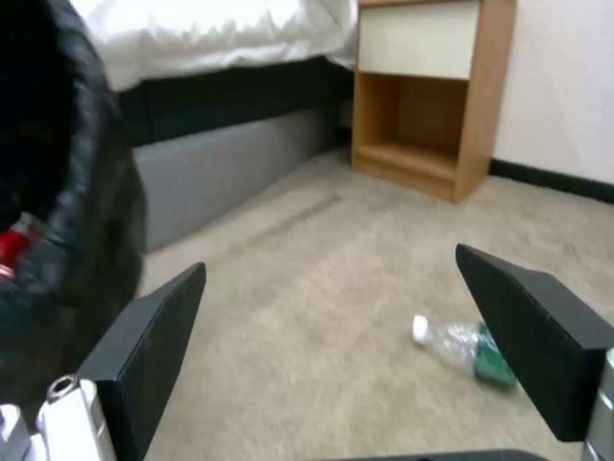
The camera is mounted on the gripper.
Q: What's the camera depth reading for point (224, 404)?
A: Around 0.441 m.
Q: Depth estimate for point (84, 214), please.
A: Around 0.227 m.
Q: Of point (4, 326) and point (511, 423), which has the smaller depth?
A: Point (4, 326).
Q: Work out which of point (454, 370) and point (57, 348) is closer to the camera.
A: Point (57, 348).
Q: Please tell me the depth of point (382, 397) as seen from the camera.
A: Around 0.452 m.
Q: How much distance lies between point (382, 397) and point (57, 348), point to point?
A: Around 0.385 m.
